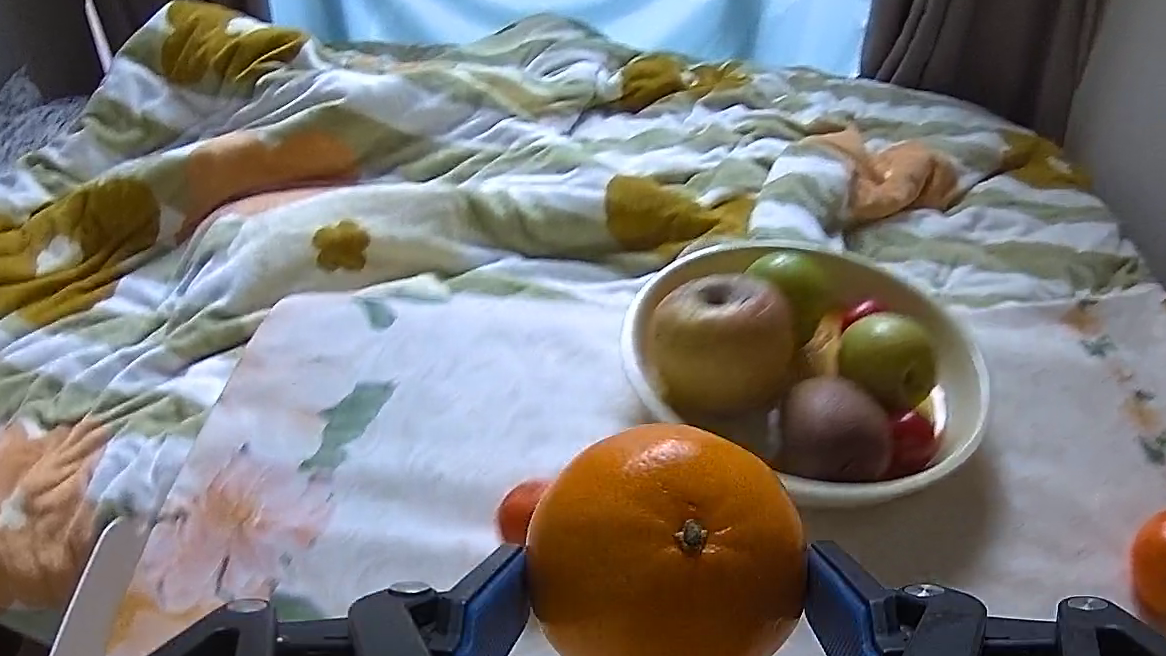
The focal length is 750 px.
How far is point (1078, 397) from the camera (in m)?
0.423
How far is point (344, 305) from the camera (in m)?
0.432
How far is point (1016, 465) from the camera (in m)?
0.378
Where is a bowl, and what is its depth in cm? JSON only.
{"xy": [965, 379], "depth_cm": 38.9}
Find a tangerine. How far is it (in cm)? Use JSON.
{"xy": [665, 541], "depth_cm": 12.2}
